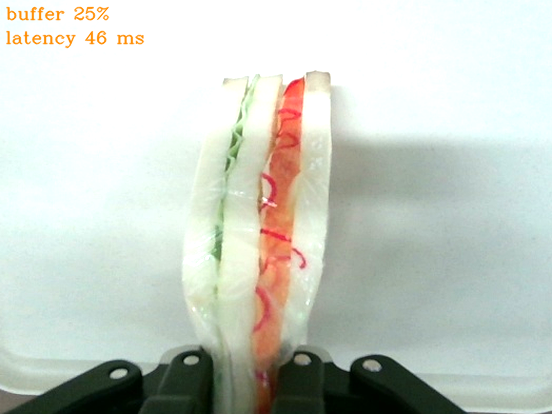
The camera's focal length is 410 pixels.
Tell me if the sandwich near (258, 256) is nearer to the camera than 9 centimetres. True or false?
False.
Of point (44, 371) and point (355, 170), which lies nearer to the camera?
Point (355, 170).
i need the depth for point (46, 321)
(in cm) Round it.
About 26 centimetres.
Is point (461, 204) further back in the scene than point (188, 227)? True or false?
True.
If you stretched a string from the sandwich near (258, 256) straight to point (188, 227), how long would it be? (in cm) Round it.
About 3 centimetres.
